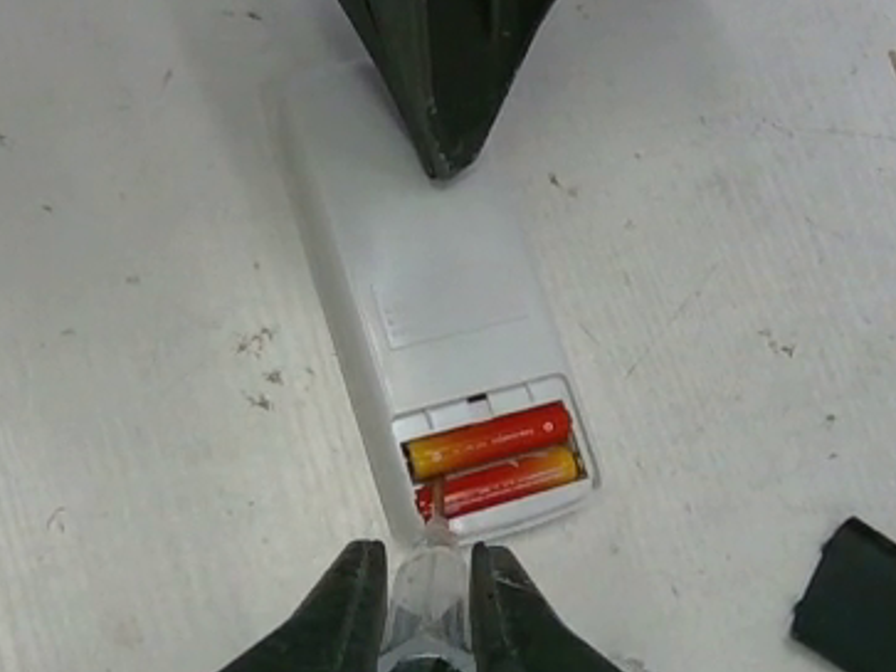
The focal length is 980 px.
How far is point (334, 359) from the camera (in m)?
0.259
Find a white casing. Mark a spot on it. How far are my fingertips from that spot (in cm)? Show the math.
Where the fingertips would meet: pixel (425, 571), depth ≈ 14.9 cm
White casing: pixel (445, 339), depth ≈ 24.9 cm
Ahead = object depth − fingertip depth = 24.9 − 14.9 = 10.0 cm
Right of the fingertips ≈ 0.3 cm
Down from the fingertips ≈ -4.7 cm
Total distance = √(ahead² + right² + down²) = √(10.0² + 0.3² + (-4.7)²) = 11.1 cm
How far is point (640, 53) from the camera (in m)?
0.299
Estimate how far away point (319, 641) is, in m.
0.103
